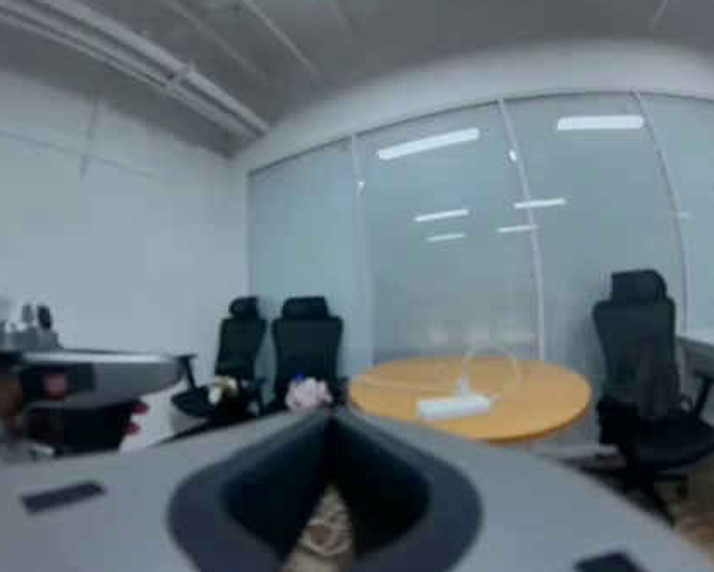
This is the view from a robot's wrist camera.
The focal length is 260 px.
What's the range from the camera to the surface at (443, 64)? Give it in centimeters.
156.7 cm
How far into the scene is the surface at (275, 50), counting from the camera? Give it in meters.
1.990 m
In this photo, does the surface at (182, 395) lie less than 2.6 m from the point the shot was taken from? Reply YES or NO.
YES
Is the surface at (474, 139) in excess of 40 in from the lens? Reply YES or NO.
YES
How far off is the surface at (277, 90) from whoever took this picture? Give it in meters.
2.132 m
